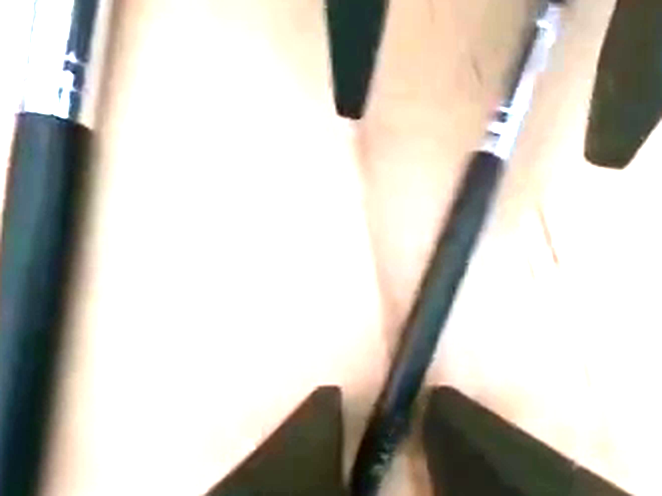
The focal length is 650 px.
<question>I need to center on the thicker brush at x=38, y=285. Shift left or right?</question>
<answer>left</answer>
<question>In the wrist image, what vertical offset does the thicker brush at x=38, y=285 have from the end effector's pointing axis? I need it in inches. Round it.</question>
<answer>up 1</answer>
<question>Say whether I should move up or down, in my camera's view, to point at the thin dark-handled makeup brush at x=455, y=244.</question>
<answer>up</answer>
